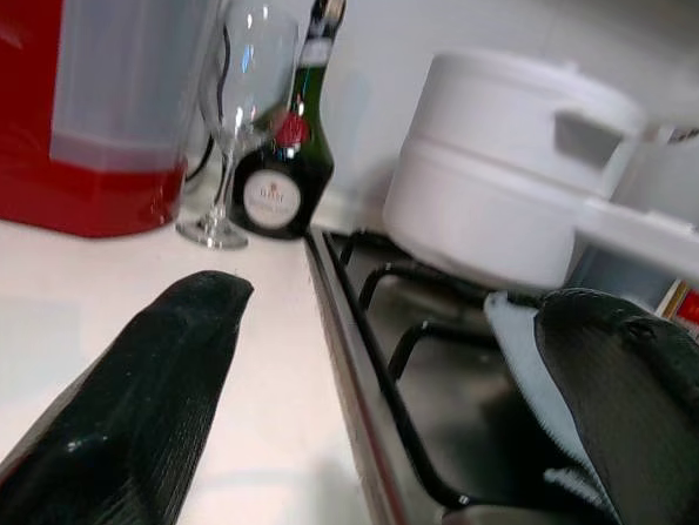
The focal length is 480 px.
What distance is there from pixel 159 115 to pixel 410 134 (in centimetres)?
21.5

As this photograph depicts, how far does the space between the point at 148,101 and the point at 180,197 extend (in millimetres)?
118

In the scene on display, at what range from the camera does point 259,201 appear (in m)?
0.473

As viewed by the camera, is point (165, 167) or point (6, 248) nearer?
point (6, 248)

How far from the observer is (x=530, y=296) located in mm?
407

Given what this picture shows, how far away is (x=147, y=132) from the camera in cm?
35.8

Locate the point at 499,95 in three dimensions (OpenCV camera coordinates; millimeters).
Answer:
(115, -127, 357)

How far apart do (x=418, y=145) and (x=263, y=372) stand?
0.247 m

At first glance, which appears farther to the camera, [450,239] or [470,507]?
[450,239]

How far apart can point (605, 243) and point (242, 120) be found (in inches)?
12.75

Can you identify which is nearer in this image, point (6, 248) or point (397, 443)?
point (397, 443)

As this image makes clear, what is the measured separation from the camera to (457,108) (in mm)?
381

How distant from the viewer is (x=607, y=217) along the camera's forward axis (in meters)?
0.367

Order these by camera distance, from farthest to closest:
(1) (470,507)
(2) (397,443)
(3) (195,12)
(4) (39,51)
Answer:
(3) (195,12) → (4) (39,51) → (2) (397,443) → (1) (470,507)

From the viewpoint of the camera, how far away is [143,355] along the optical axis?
0.064m

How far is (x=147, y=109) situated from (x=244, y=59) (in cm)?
10.1

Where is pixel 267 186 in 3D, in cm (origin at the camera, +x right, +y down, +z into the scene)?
(-8.1, -7.5, 46.7)

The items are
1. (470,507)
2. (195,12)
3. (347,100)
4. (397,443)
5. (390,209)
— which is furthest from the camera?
(347,100)

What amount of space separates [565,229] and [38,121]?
1.289 feet

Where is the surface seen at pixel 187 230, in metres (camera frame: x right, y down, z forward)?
(-0.146, -0.029, 0.428)

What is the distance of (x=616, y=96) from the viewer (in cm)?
35.1

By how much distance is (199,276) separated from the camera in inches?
3.61

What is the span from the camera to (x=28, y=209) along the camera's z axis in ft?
1.110
